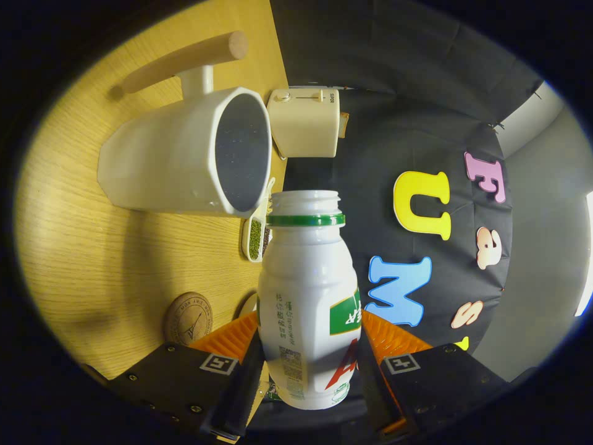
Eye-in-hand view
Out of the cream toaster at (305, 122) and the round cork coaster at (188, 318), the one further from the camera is the cream toaster.
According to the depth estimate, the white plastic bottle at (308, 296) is 82 mm from the camera.
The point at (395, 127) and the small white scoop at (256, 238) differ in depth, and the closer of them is the small white scoop at (256, 238).
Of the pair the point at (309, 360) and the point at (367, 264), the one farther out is the point at (367, 264).
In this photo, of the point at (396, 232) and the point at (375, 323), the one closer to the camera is the point at (375, 323).
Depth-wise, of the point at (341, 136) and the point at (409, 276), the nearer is the point at (341, 136).
